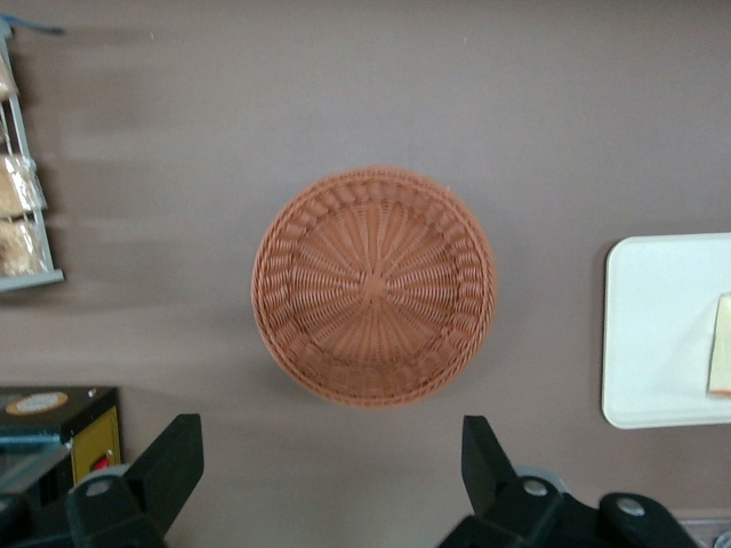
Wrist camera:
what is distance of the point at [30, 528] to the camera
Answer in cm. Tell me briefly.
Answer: 9.8 centimeters or so.
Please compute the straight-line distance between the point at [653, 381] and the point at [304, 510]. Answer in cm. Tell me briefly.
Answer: Straight line: 52.4 centimeters.
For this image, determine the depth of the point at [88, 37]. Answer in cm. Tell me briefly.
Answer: Around 53.7 centimeters.
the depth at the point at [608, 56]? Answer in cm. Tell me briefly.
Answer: That's 55.5 centimeters.
